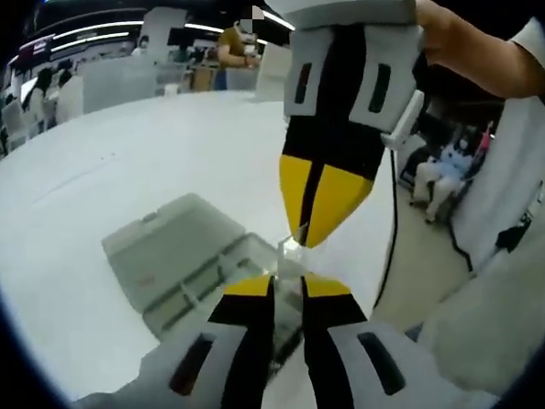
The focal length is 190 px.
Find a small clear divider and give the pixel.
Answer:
(292,246)

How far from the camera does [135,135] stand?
1.466ft

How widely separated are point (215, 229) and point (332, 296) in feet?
0.673

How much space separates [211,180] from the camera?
0.367 meters

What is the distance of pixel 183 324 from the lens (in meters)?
0.167

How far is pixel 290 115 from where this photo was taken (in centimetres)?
9.9

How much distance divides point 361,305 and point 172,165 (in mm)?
433

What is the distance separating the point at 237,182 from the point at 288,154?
0.293 meters

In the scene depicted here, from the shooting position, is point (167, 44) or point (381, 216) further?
point (167, 44)

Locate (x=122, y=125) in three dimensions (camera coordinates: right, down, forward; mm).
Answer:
(-527, -258, 484)

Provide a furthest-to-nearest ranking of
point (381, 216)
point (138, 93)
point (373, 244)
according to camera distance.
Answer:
1. point (138, 93)
2. point (381, 216)
3. point (373, 244)

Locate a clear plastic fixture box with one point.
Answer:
(179, 263)

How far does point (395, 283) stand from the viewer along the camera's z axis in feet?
3.973

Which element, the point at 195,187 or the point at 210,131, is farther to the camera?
the point at 210,131

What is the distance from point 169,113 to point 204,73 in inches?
146.38

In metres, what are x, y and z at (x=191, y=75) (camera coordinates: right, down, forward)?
(-1.751, -2.627, 3.164)

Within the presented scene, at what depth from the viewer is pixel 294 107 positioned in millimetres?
96

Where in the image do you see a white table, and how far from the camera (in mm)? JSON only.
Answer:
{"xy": [119, 162], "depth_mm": 340}

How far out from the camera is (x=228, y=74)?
120.4 centimetres

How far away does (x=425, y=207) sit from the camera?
87.55 inches
